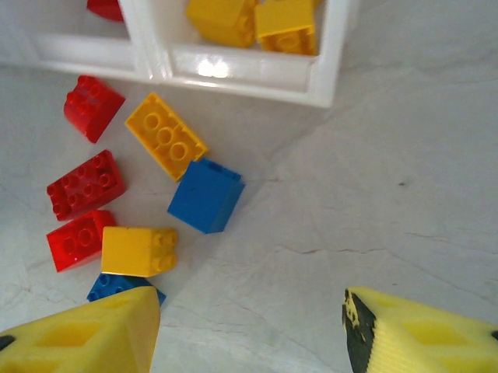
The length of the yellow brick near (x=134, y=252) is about forty-nine millimetres.
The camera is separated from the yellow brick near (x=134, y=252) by two hundred four millimetres.
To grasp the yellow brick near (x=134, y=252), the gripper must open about thirty-two millimetres.
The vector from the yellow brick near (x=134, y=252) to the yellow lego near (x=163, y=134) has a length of eighty-five millimetres.
